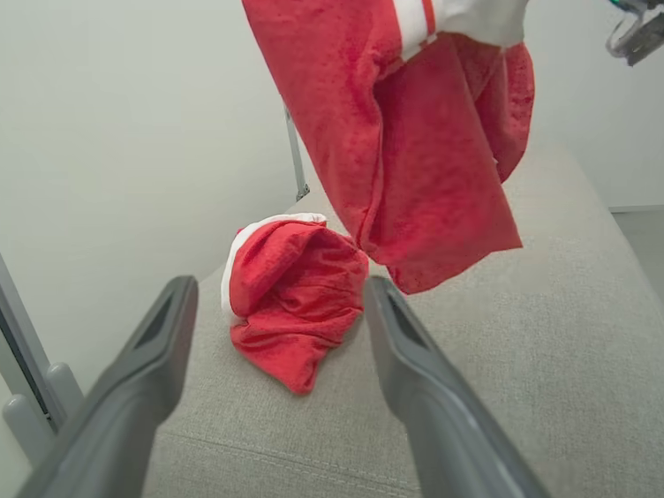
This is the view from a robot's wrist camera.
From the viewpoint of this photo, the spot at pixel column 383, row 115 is 209 millimetres away.
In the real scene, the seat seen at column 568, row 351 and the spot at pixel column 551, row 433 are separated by 79 millimetres, point to point.
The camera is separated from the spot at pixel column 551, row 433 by 284 millimetres.
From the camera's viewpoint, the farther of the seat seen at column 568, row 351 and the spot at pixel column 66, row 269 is the spot at pixel column 66, row 269.
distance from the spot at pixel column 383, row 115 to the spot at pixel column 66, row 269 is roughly 664 millimetres
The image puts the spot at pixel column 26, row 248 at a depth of 610 millimetres.
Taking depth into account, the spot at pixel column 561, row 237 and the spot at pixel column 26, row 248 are 724 millimetres apart.
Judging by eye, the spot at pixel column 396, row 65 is 192 millimetres from the camera.
